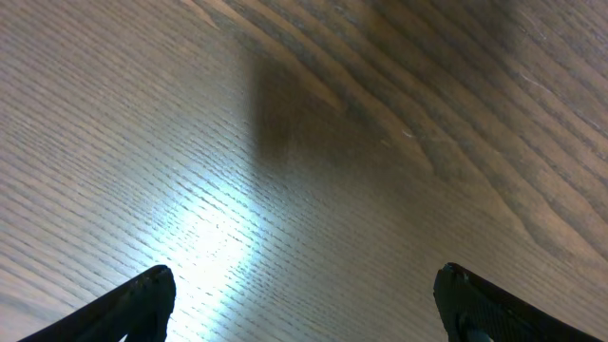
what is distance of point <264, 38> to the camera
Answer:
15.4 cm.
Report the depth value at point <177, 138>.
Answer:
16.1 cm.
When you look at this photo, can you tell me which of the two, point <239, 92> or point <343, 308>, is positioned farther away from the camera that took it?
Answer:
Point <343, 308>.
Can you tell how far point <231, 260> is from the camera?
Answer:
17.5 cm.
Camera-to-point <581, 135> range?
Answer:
17.3 cm.
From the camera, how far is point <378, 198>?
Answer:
17.3 cm.
